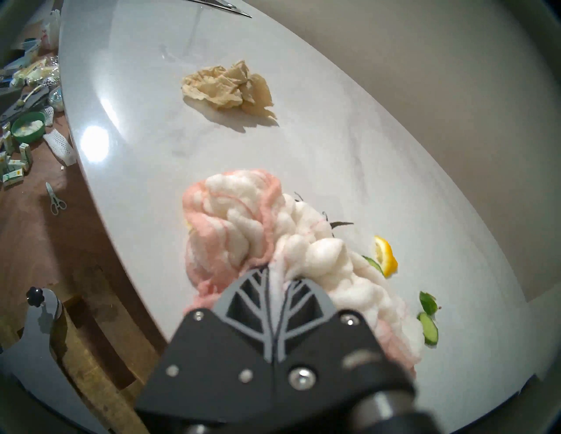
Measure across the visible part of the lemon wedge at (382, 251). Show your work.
True span ≈ 3.8 cm
Edge pixels: (376, 235), (392, 274)
Span in pixels = √((392 − 376)² + (274 − 235)²) = 42 px
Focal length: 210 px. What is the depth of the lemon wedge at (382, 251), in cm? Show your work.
Depth = focal length × true span / span in pixels = 210 × 3.8 / 42 = 19.0 cm
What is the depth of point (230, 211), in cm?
10.0
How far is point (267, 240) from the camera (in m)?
0.102
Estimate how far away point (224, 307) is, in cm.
7.6
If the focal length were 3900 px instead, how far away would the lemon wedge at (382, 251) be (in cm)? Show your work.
Depth = focal length × true span / span in pixels = 3900 × 3.8 / 42 = 352.9 cm
